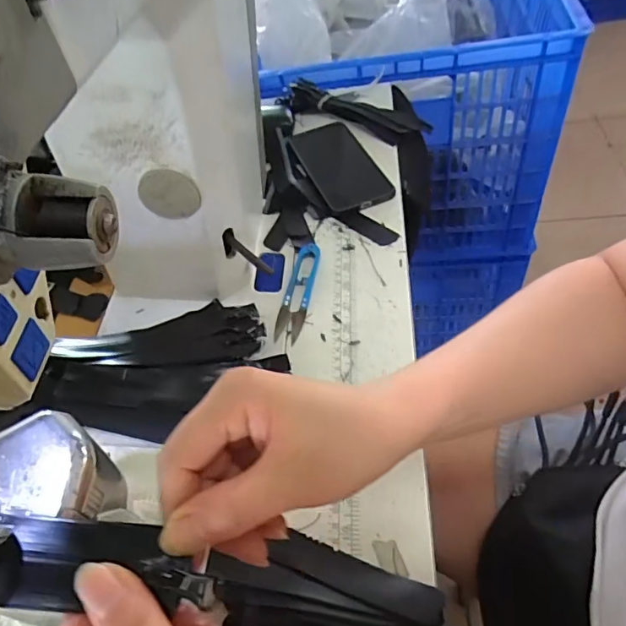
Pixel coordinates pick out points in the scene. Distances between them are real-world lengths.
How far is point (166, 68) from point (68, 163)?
0.117 metres

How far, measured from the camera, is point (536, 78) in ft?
2.283

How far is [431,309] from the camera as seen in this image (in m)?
1.111

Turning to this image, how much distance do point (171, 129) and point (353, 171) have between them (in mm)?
282

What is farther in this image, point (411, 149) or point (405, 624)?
point (411, 149)

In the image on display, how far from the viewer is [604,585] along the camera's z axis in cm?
36.1

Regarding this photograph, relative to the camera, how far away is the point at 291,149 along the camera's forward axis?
61.9 cm

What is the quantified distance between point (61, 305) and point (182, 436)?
338mm

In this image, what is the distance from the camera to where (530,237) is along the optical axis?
3.018ft

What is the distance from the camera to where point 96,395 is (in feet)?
1.288

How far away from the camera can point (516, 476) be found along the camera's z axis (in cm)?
48.6

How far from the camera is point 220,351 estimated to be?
0.414m

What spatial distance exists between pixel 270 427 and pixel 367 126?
1.697 feet

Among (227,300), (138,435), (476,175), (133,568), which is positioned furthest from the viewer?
(476,175)

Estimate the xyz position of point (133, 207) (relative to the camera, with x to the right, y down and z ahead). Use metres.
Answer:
(-0.141, -0.083, 0.385)

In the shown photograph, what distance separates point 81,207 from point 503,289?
1.033 meters

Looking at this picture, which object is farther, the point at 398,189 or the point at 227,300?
the point at 398,189

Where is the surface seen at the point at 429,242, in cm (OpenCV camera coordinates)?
(22.1, -13.5, 95.3)

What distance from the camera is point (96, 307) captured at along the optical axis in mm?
481

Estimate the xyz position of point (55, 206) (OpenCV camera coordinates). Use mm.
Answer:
(-58, -24, 111)

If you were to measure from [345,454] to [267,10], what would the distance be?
77.6 cm

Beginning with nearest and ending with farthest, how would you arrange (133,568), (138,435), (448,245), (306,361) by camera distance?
(133,568) < (138,435) < (306,361) < (448,245)

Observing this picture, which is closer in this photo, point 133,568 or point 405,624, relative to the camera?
point 133,568
